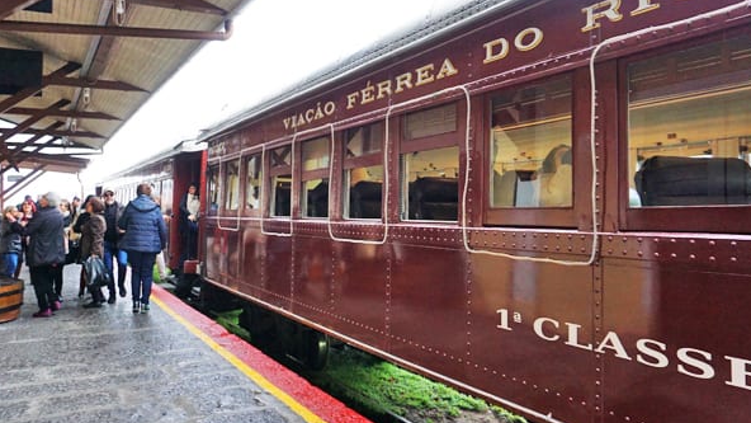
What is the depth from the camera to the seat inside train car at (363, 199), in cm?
410.5
